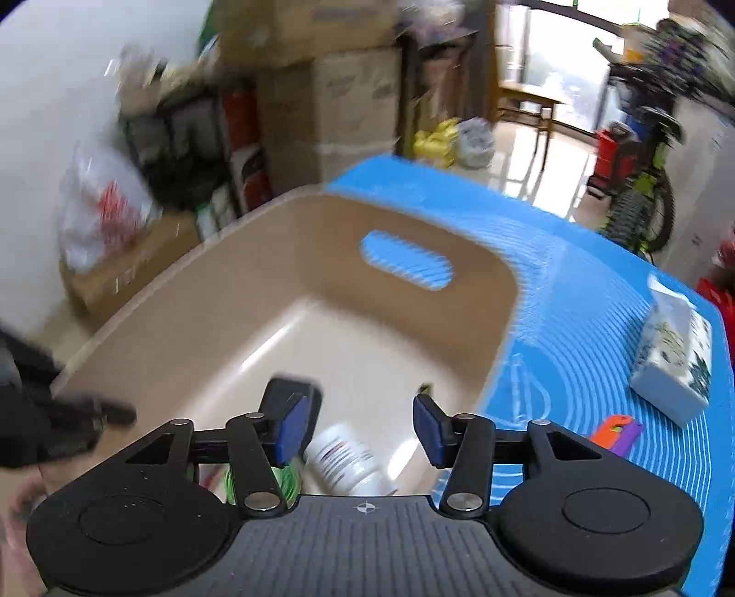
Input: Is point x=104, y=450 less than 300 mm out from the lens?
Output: Yes
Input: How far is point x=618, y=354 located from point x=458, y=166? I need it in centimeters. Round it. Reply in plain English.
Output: The Euclidean distance from point x=618, y=354 to point x=458, y=166 measures 144 cm.
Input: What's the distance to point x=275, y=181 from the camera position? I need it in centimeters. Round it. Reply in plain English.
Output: Point x=275, y=181 lies at roughly 103 cm from the camera.
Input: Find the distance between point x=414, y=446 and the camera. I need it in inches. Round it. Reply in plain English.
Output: From the viewpoint of this photo, point x=414, y=446 is 10 in away.
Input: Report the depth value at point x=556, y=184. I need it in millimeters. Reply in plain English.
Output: The distance between the lens and point x=556, y=184 is 1545 mm.
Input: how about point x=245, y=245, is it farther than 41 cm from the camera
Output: No
